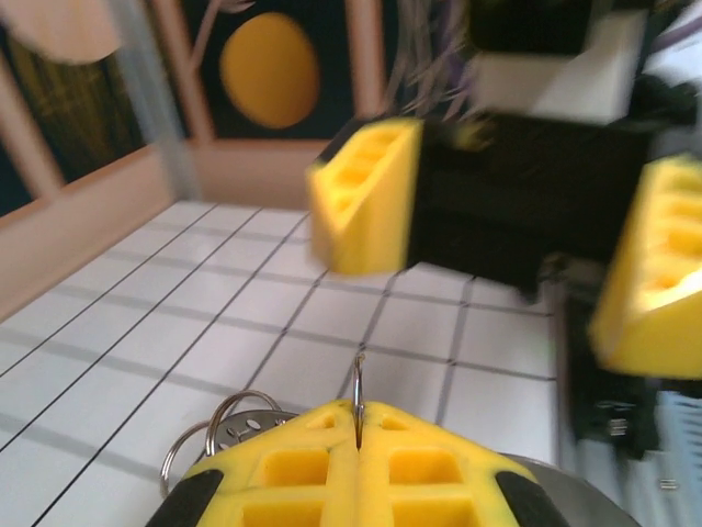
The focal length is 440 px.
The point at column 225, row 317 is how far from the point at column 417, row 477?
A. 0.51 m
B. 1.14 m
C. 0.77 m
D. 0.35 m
A
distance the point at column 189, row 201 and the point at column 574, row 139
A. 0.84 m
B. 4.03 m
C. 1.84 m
A
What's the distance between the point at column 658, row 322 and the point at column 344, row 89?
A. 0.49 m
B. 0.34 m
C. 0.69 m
C
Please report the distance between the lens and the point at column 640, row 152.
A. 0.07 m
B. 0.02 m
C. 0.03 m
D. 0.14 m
D
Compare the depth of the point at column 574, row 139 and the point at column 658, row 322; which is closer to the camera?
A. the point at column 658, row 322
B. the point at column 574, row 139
A
